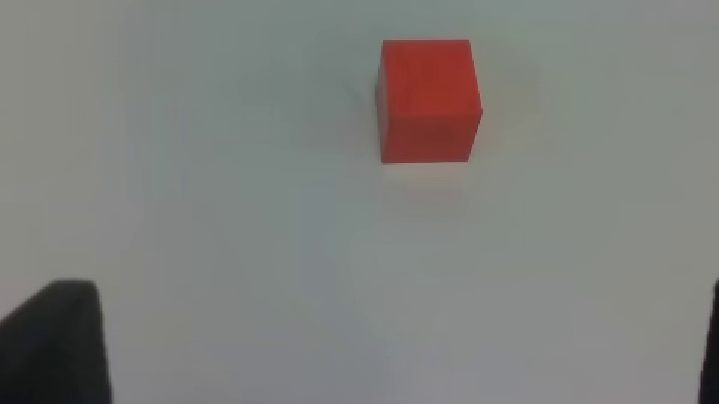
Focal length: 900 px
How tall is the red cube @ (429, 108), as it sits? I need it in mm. 39
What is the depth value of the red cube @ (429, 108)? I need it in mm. 370
